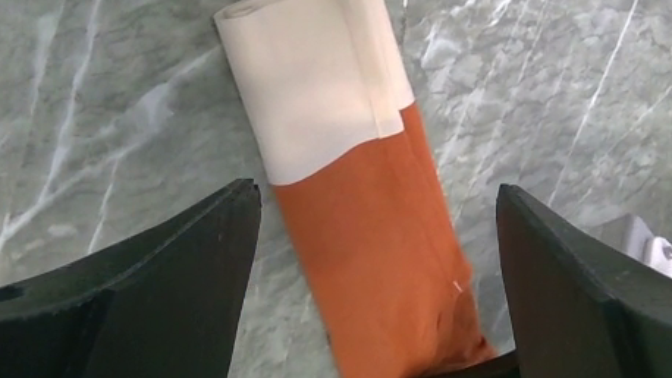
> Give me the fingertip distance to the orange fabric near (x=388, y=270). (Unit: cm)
My estimate: 15.2 centimeters.
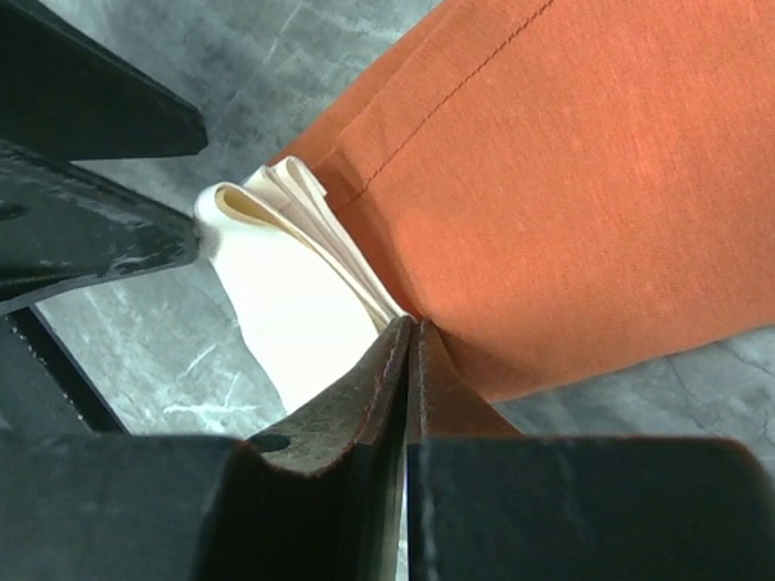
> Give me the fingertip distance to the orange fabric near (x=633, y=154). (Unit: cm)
My estimate: 6.9 centimeters.
